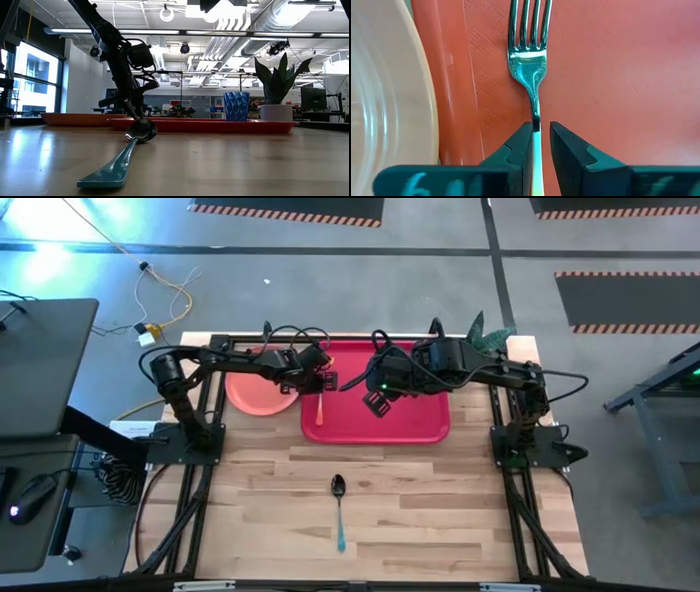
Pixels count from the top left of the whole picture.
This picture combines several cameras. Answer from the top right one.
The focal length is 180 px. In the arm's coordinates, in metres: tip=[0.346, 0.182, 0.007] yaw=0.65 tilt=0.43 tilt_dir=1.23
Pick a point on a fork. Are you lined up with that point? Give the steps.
Fork: pixel (529, 65)
Spot straight below the gripper: (537, 127)
Gap right in the image ≈ -0.006 m
Gap up in the image ≈ 0.041 m
Image right, in the arm's axes = (cos(yaw), sin(yaw)) = (cos(0.65), sin(0.65)) = (0.796, 0.605)
Image up, in the arm's axes = (-sin(yaw), cos(yaw)) = (-0.605, 0.796)
Move = gap right × image right + gap up × image up = -0.006 × (0.796, 0.605) + 0.041 × (-0.605, 0.796) = (-0.030, 0.029) m
Goal = tip + move = (0.346, 0.182) + (-0.030, 0.029) = (0.316, 0.211) m
Distance to move = √((-0.030)² + 0.029²) = 0.042 m
Lined up (within 0.02 m)? 0.042 ≥ 0.02, so no
